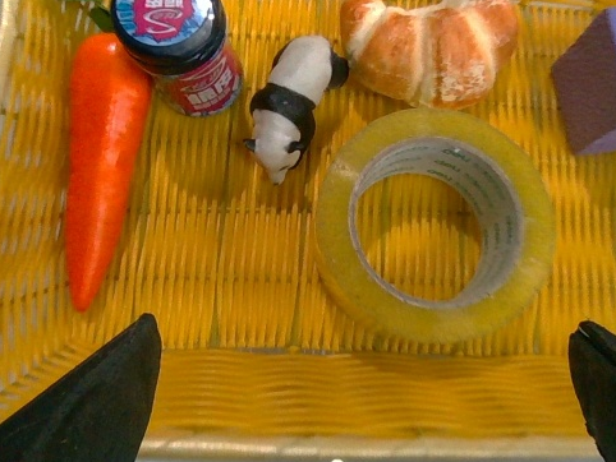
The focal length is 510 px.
To be in line with the small panda figurine located at <288, 107>, the fingertips should slide 2.0 centimeters to the left.
Relative to the end effector, the bright yellow woven basket located at <225, 287> falls on the left.
Projected onto the approach axis, the distance from the fingertips to the bright yellow woven basket located at <225, 287> comes to 13.7 centimeters.
